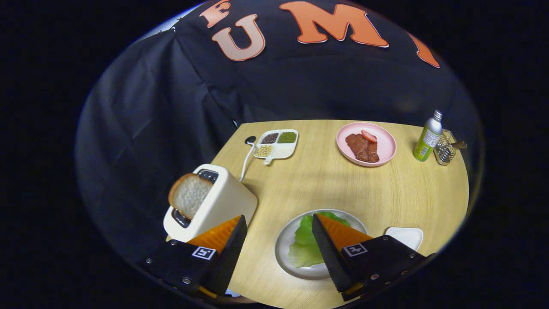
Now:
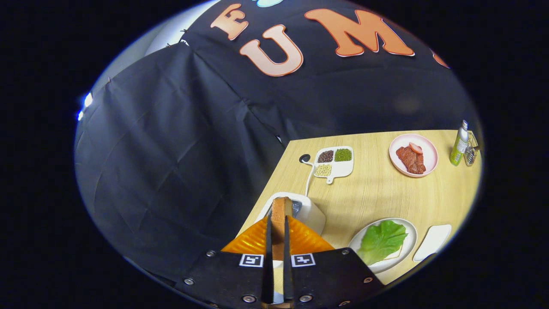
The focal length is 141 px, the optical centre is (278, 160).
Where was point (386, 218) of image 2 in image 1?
[326, 209]
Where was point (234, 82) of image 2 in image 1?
[201, 65]
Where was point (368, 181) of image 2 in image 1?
[309, 165]
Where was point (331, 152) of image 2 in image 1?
[276, 135]
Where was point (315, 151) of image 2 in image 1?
[261, 133]
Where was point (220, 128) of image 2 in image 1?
[178, 109]
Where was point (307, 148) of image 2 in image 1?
[255, 131]
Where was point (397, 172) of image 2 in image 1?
[343, 159]
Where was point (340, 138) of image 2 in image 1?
[289, 123]
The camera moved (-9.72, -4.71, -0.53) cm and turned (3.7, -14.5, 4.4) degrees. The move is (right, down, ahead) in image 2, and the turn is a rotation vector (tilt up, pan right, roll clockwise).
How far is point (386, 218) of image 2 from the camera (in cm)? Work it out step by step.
Match in image 1: (326, 209)
Lens distortion: too large to triangulate
Estimated depth: about 27.6 cm
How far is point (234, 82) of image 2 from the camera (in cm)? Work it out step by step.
Match in image 1: (201, 65)
Lens distortion: too large to triangulate
Estimated depth: about 78.5 cm
